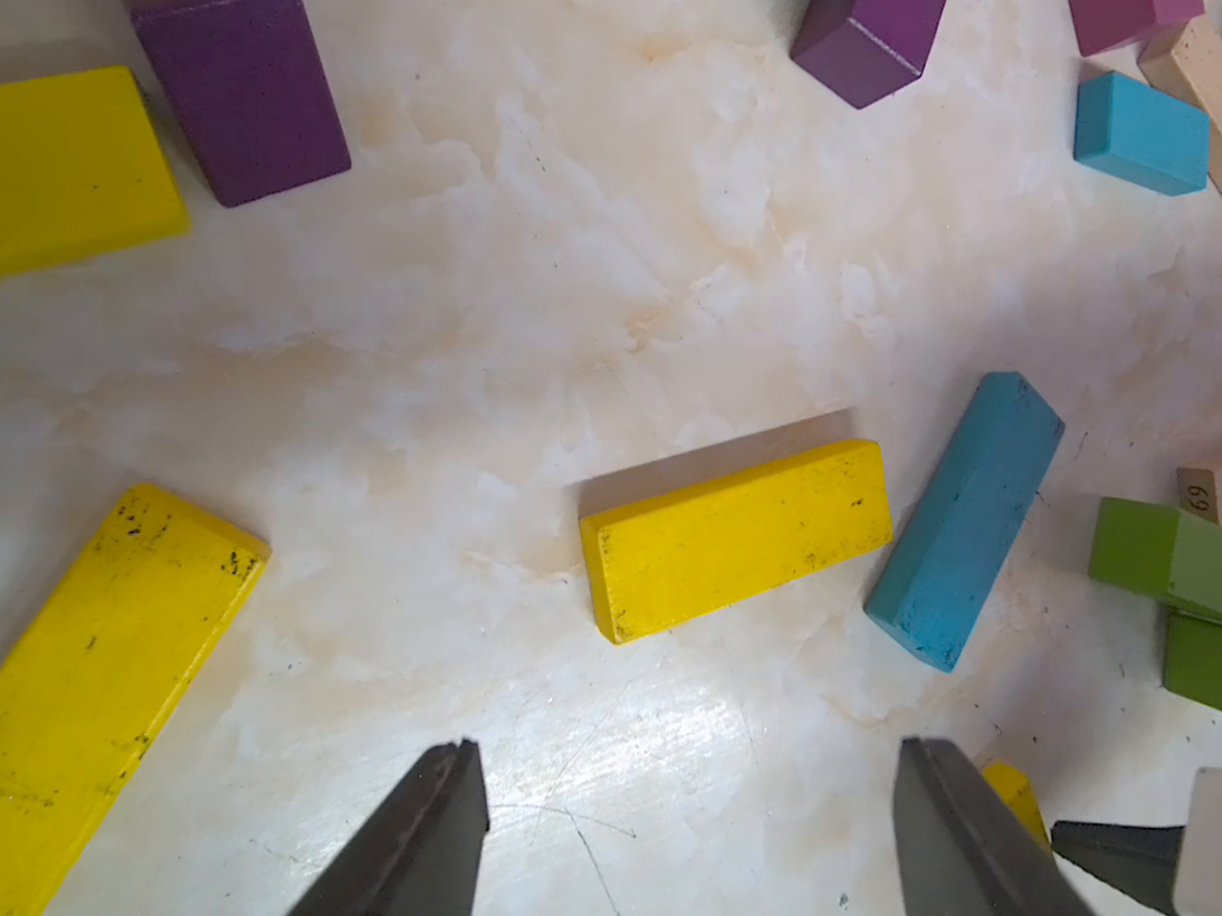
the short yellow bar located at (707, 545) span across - 3.1 cm.
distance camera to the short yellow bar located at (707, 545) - 19.8 cm.
